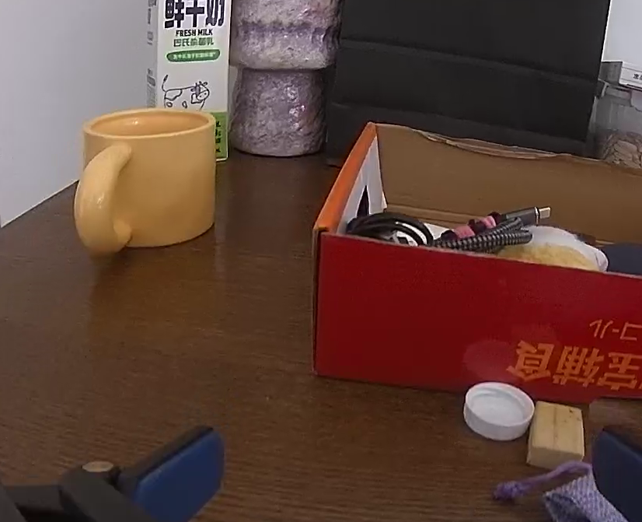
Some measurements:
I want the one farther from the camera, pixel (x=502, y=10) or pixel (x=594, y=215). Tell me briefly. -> It would be pixel (x=502, y=10).
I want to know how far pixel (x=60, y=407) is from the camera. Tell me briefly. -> 0.232 m, roughly.
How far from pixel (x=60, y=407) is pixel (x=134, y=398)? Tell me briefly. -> roughly 0.035 m
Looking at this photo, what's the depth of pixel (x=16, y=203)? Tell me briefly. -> 0.820 m or so.
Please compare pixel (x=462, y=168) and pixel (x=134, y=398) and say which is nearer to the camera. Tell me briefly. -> I'd say pixel (x=134, y=398).
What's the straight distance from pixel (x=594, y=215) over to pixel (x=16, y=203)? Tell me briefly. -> approx 0.802 m
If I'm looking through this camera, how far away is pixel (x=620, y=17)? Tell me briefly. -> About 0.560 m.
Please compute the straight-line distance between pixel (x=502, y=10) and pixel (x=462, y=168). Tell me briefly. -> The distance is about 0.189 m.
